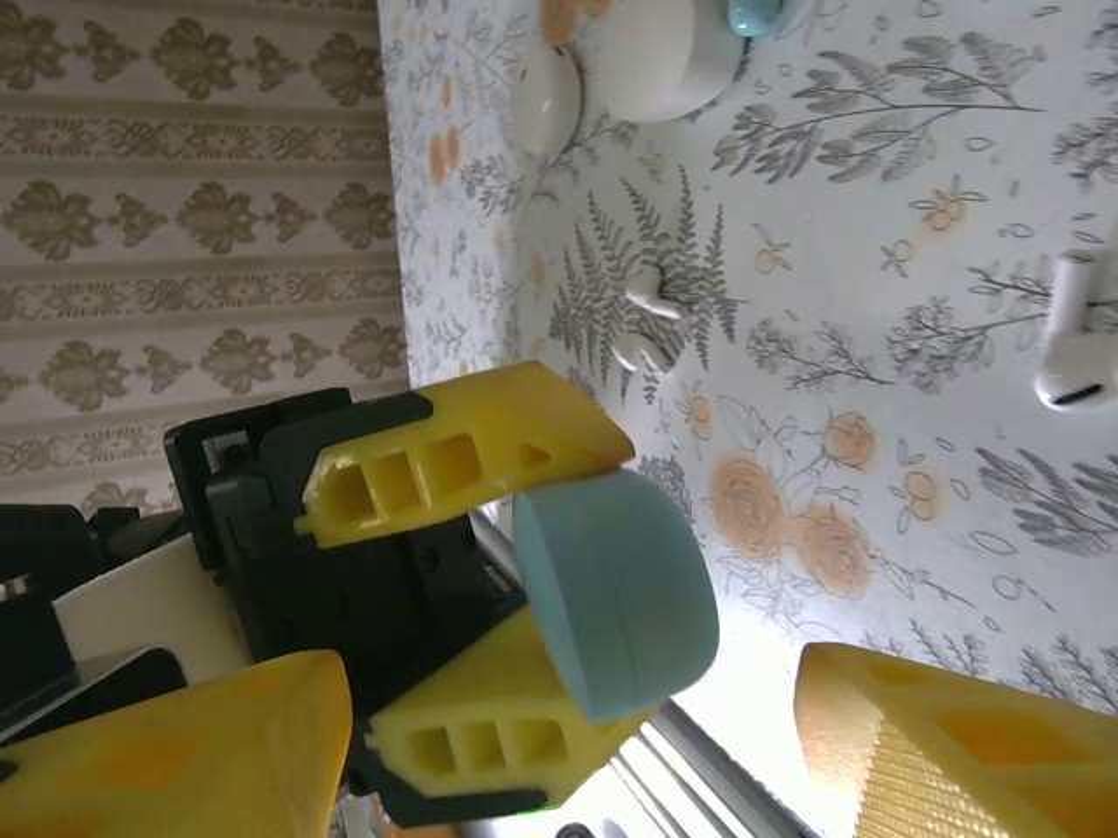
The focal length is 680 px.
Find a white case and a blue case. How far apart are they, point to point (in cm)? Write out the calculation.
White case: at (673, 70), depth ≈ 21.7 cm
Blue case: at (614, 596), depth ≈ 10.4 cm
Difference in the image plane ≈ 14.1 cm
Depth difference = 21.7 - 10.4 = 11.3 cm
Straight-line distance = sqrt(difference in the image plane^2 + depth difference^2) = sqrt(14.1^2 + 11.3^2) = 18.1 cm
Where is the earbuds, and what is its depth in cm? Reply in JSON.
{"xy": [648, 288], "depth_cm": 28.1}
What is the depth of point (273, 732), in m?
0.071
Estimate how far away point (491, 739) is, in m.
0.135
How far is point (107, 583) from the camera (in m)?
0.137
